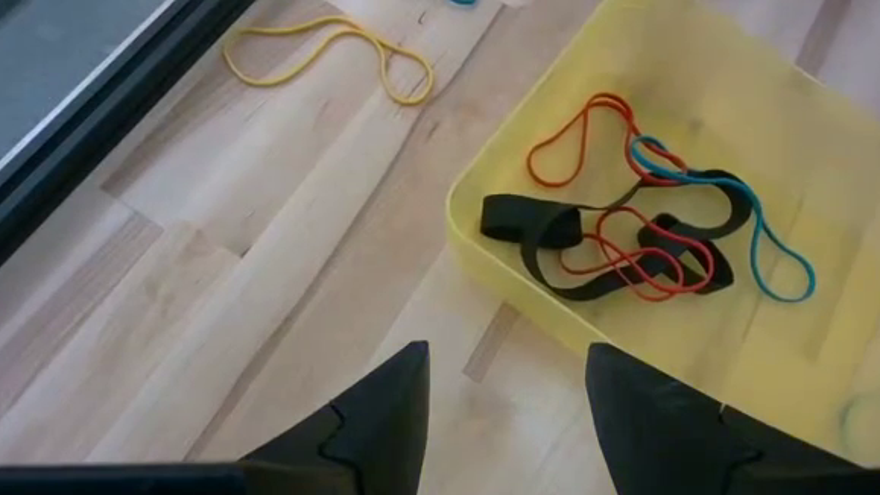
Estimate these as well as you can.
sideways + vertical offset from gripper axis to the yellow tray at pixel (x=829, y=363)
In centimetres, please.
Move the gripper 20.1 centimeters right and 8.8 centimeters down.
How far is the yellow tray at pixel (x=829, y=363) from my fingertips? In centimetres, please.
It's 26.8 centimeters.
